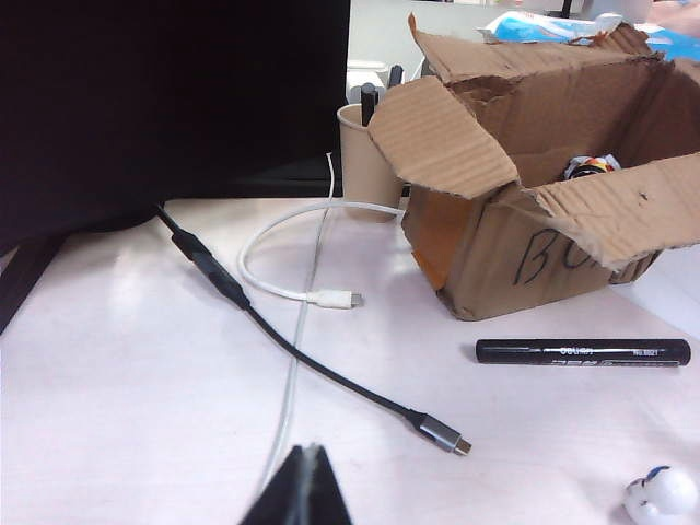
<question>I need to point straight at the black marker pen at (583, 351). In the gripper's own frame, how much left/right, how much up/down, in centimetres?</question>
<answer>Move the gripper 15.1 cm right and 12.5 cm down.</answer>
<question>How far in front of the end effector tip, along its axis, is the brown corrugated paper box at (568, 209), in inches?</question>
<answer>Approx. 6.5 in.</answer>
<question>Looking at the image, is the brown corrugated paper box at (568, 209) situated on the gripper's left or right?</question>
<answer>I'd say right.</answer>
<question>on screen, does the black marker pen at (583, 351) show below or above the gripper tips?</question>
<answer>In the shot, the black marker pen at (583, 351) is above the gripper tips.</answer>
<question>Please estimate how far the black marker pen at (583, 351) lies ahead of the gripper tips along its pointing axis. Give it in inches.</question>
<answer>Roughly 7.5 in ahead of the tips.</answer>
